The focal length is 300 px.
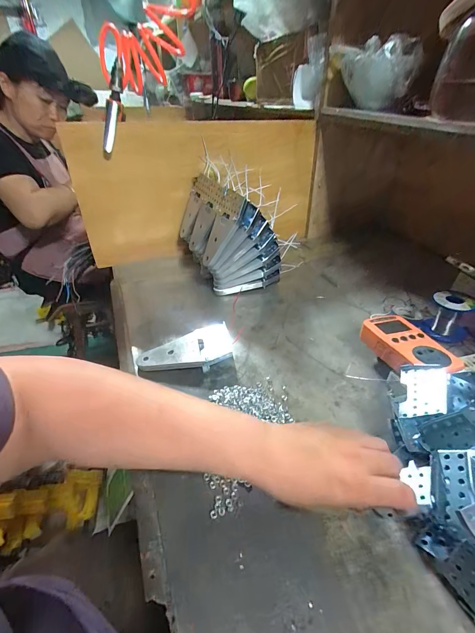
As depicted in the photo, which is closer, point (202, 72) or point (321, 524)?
point (321, 524)

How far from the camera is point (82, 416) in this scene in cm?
24.7

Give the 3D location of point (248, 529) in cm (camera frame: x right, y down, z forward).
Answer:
(1.0, 19.8, 27.7)

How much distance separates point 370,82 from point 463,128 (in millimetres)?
227

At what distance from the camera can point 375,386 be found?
1.343 ft

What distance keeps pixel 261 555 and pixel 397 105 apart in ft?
2.26

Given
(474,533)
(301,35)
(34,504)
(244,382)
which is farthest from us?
(34,504)

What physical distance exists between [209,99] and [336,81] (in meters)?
0.86

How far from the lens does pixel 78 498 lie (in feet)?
3.29

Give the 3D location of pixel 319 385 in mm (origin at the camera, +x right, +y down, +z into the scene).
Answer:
(113, 96, 413)

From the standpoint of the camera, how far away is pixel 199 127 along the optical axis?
22.93 inches

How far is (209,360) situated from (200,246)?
251 millimetres

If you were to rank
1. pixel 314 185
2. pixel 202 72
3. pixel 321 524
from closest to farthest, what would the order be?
pixel 321 524 → pixel 314 185 → pixel 202 72

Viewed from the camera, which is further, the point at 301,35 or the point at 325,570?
the point at 301,35

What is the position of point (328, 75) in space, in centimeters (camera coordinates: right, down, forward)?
(18.0, -47.8, 58.9)

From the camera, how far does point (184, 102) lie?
1.60 meters

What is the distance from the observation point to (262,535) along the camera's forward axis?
27.3 cm

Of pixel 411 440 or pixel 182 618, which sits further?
pixel 411 440

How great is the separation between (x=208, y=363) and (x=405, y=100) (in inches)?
21.83

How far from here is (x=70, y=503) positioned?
0.99m

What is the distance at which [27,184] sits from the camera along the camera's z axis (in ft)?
2.86

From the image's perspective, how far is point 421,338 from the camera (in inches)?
15.72

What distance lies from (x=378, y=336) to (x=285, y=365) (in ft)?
0.44
